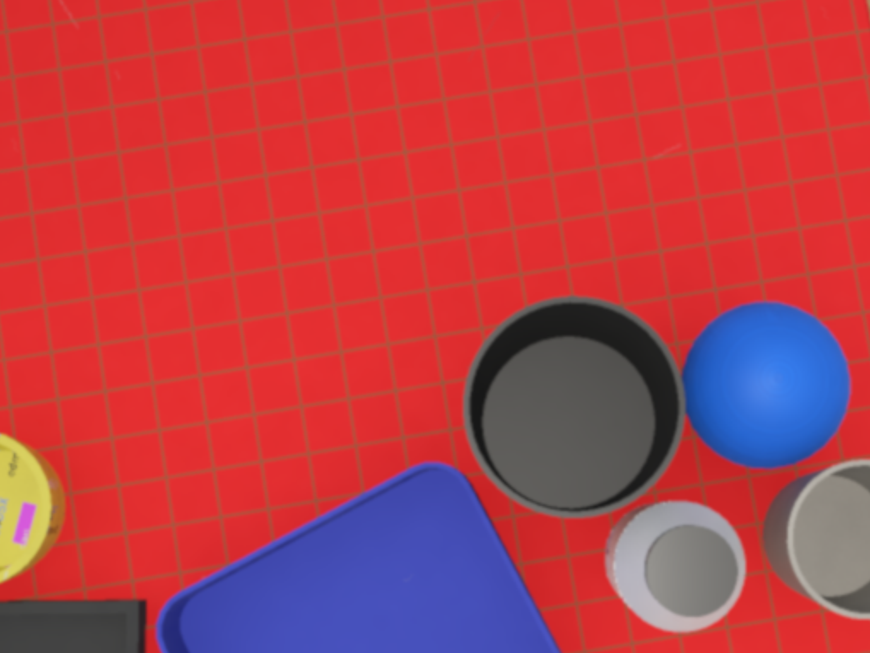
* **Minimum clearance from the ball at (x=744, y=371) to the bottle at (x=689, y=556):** 2.4 cm
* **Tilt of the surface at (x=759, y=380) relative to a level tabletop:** 11 degrees
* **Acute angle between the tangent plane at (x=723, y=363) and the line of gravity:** 51 degrees
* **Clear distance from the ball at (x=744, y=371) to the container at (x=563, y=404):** 0.7 cm
